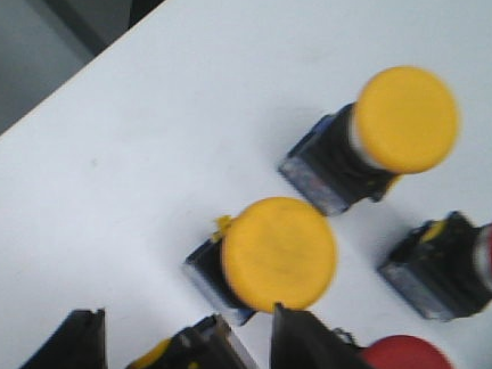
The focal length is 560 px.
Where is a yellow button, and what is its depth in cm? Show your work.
Position in the image: (404, 111)
Edges: (382, 72), (430, 167)
Size in pixels = √((430 - 382)² + (167 - 72)²) = 106 px
Real size ≈ 3.6 cm
Depth = focal length × real size / size in pixels = 560 × 3.6 / 106 = 19.0 cm
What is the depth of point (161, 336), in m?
0.239
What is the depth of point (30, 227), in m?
0.236
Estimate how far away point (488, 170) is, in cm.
28.0
